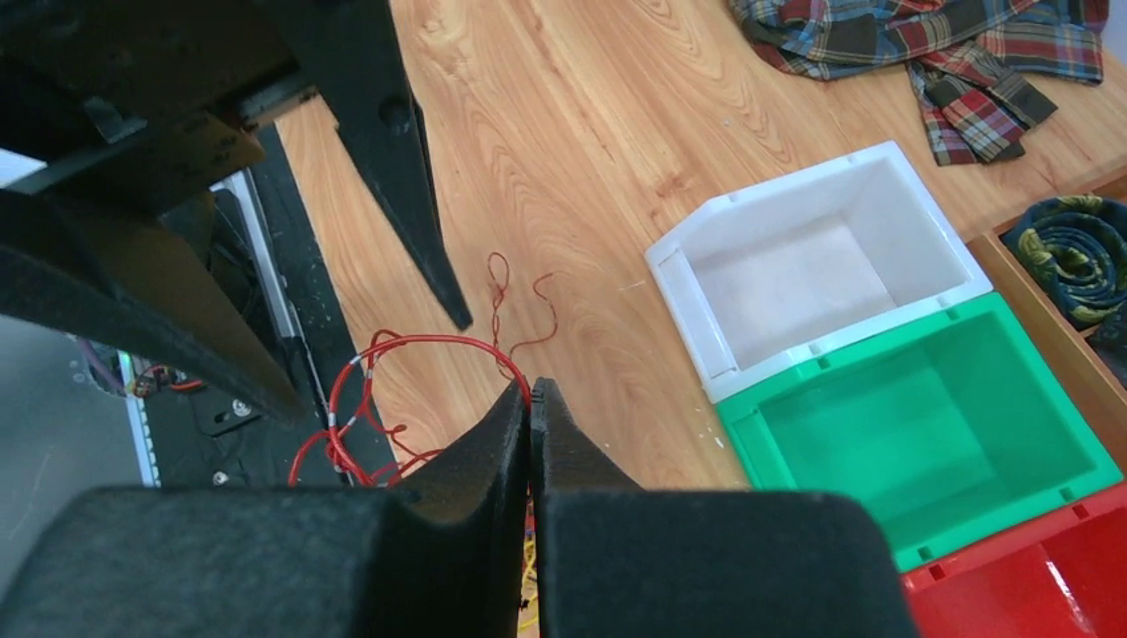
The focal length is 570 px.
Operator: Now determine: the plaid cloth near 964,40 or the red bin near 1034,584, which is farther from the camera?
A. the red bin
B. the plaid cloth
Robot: B
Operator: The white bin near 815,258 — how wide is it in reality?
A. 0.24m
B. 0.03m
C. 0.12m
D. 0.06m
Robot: C
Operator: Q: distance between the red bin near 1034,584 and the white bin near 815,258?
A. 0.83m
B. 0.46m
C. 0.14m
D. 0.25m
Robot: D
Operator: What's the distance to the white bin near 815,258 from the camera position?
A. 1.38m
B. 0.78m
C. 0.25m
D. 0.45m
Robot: D
